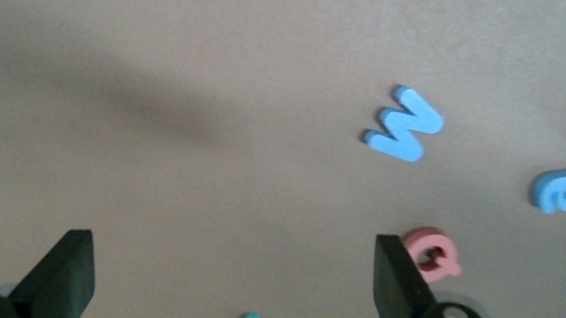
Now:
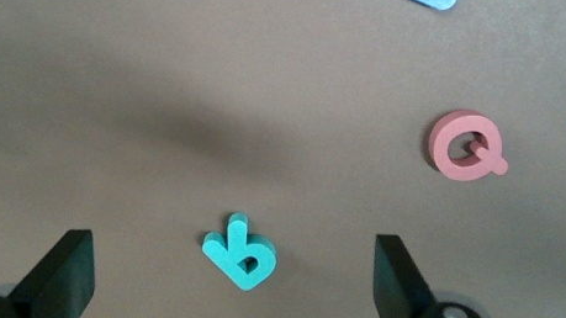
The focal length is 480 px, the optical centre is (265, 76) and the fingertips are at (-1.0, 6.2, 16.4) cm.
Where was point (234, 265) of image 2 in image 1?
out of view
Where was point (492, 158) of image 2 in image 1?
[449, 264]
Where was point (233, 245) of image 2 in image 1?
out of view
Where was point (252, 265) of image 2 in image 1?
out of view
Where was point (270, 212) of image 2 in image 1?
[277, 309]
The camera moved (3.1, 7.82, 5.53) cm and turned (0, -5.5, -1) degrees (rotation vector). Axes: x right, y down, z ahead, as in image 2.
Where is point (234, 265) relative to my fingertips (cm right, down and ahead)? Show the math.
In image 1: out of view, so can't triangulate
Estimated depth ≈ 23.2 cm
Right of the camera = (x - centre x) * depth / focal length = (234 - 265) * 23.2 / 480 = -1.5 cm
Down from the camera = (y - centre y) * depth / focal length = (265 - 76) * 23.2 / 480 = 9.1 cm
Offset = (right, down, depth) - fingertips = (-1.5, 9.1, 23.2) - (-1.0, 6.2, 16.4) = (-0.5, 2.9, 6.8) cm
Would closing now pinch that exact spot? no
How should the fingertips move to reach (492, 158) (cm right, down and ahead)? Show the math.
In image 1: (449, 264)
Lens distortion: small
Corrected for the turn = (449, 264) rotated by (0, 5.5, 1) degrees = (501, 276)
Disparity in y = 276 - 158 = 118 px
Pixels from centre = 276 - 76 = 200 px
Depth = (focal length * move down - pixels from centre * move ahead) / disparity = (480 * 7.82 - 200 * 5.53) / 118 = (3753.6 - 1106) / 118 = 2647.6 / 118 = 22.4 cm
Right of the camera = (x - centre x) * depth / focal length = (492 - 265) * 22.4 / 480 = 10.6 cm
Down from the camera = (y - centre y) * depth / focal length = (158 - 76) * 22.4 / 480 = 3.8 cm
Offset = (right, down, depth) - fingertips = (10.6, 3.8, 22.4) - (-1.0, 6.2, 16.4) = (11.6, -2.4, 6.0) cm
Would closing now pinch that exact spot? no
